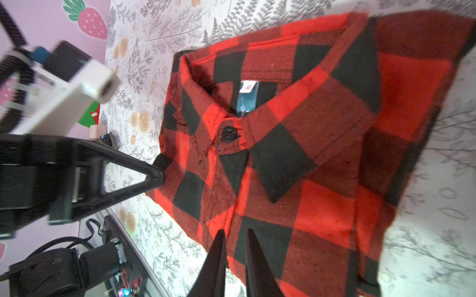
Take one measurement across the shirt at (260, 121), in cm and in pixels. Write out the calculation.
Actual span: about 21.4 cm
Opposite edges: (167, 94), (412, 167)
Span in the image = sqrt((412 - 167)^2 + (167 - 94)^2) = 256 px
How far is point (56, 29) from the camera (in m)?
0.401
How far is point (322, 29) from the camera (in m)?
0.097
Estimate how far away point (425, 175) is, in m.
0.107
